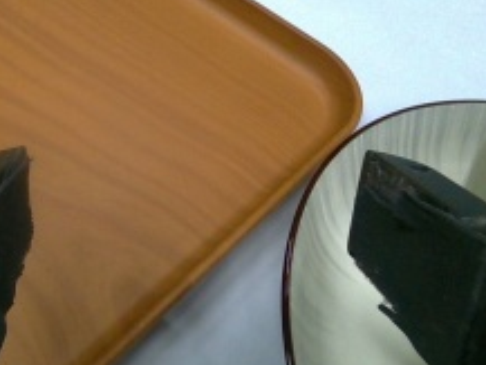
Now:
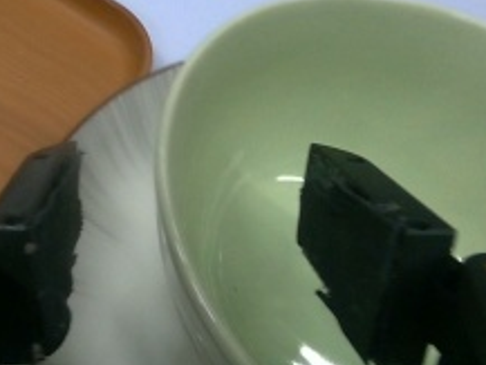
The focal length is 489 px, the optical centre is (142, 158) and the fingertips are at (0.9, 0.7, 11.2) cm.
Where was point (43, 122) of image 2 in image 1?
[258, 155]
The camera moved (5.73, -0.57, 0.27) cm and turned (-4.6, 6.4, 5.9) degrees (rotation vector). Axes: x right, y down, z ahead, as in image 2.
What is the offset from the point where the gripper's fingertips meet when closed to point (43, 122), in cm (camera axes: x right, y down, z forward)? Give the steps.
Same point in image 1: (258, 155)
Lens distortion: small
Corrected for the turn = (258, 155) rotated by (4.6, -6.4, -5.9) degrees = (199, 107)
Disparity in x = 199 - 43 = 156 px
Pixels from centre = 199 - 142 = 57 px
Depth = (focal length * move right - pixels from centre * move ahead) / disparity = (489 * 5.73 - 57 * 0.27) / 156 = (2801.97 - 15.39) / 156 = 2786.58 / 156 = 17.9 cm
Right of the camera = (x - centre x) * depth / focal length = (43 - 142) * 17.9 / 489 = -3.6 cm
Down from the camera = (y - centre y) * depth / focal length = (122 - 158) * 17.9 / 489 = -1.3 cm
From the fingertips = (right, down, depth) - fingertips = (-3.6, -1.3, 17.9) - (0.9, 0.7, 11.2) = (-4.5, -2.0, 6.7) cm
Between the fingers? no
